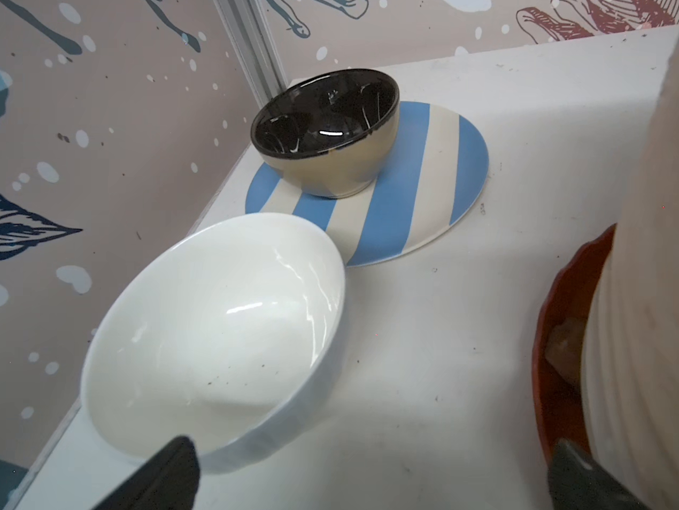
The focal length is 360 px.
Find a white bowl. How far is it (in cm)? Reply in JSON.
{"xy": [206, 363], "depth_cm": 19.7}
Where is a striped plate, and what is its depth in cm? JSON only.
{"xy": [426, 189], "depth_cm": 27.5}
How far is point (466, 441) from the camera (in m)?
0.164
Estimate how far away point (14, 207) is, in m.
0.246
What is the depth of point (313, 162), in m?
0.231
